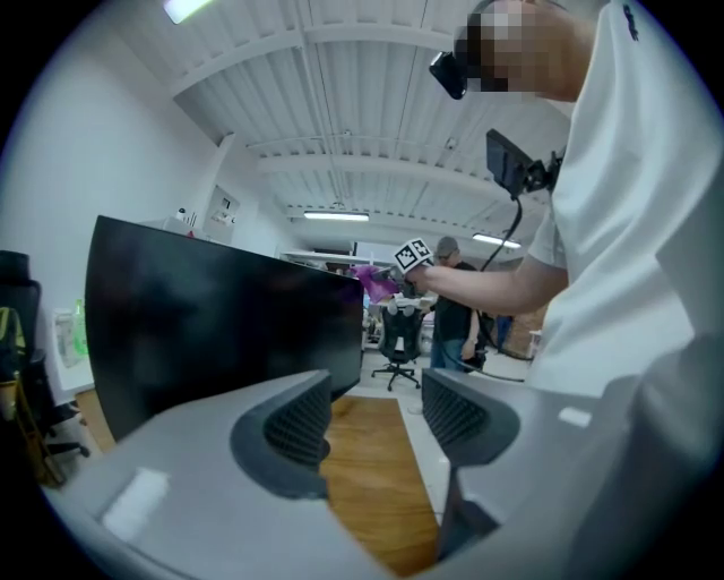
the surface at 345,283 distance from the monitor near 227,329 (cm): 28.3
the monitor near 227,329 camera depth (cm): 18.8
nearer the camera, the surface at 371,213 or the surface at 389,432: surface at 389,432
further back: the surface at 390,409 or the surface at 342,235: surface at 342,235
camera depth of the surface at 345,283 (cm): 43.0
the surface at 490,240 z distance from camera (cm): 273.0
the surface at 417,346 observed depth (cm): 179.4
